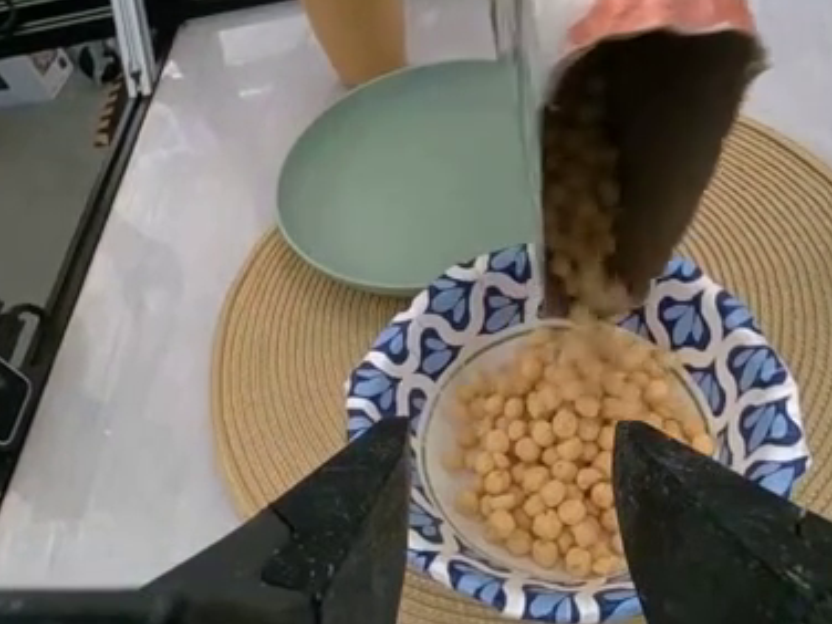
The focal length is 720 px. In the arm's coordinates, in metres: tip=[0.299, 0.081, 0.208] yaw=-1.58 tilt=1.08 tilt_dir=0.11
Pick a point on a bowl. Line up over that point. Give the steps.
Bowl: at (397, 370)
Where the gripper would land: below the image
Gap right in the image ≈ -0.070 m
Gap up in the image ≈ 0.145 m
Image right, in the arm's axes = (cos(yaw), sin(yaw)) = (cos(-1.58), sin(-1.58)) = (-0.009, -1.000)
Image up, in the arm's axes = (-sin(yaw), cos(yaw)) = (1.000, -0.009)
Move = gap right · image right + gap up · image up = -0.070 · (-0.009, -1.000) + 0.145 · (1.000, -0.009) = (0.146, 0.069) m
Goal = tip + move = (0.299, 0.081) + (0.146, 0.069) = (0.445, 0.150) m
Distance to move = √(0.146² + 0.069²) = 0.161 m
Lined up already (within 0.02 m)? 0.161 ≥ 0.02, so no
